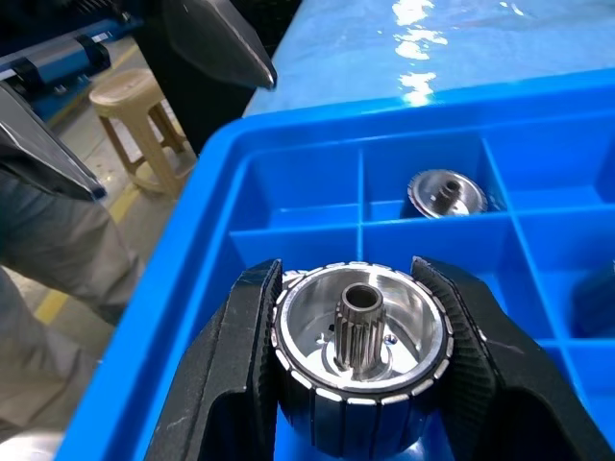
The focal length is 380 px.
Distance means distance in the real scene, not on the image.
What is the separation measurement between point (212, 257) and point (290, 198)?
0.06 meters

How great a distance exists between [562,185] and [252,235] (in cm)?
14.3

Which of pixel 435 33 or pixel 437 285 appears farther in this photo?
pixel 435 33

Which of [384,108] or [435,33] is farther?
[435,33]

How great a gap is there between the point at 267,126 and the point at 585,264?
145mm

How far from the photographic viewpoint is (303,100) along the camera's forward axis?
0.31 meters

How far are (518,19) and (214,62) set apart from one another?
0.33m

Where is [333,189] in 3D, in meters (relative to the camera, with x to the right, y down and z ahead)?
(0.015, -0.021, 0.186)

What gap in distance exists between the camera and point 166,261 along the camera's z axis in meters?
0.13

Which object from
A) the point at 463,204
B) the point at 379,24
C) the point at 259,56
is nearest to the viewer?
the point at 259,56

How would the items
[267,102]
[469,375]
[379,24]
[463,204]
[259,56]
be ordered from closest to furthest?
[469,375] < [259,56] < [463,204] < [267,102] < [379,24]

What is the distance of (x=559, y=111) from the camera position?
0.15 meters

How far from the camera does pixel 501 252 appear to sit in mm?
146

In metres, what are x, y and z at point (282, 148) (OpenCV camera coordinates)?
(-0.009, -0.038, 0.174)

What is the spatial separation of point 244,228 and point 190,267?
0.04 m

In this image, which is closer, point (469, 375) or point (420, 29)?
point (469, 375)

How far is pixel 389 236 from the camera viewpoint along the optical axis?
5.72 inches

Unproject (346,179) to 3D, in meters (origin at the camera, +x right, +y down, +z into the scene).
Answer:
(0.021, -0.025, 0.182)

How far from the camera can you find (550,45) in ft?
0.95

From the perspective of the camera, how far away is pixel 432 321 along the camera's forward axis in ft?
0.24

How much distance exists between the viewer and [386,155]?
0.17 metres

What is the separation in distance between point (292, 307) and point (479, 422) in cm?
3.9

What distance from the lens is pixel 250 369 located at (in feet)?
0.20
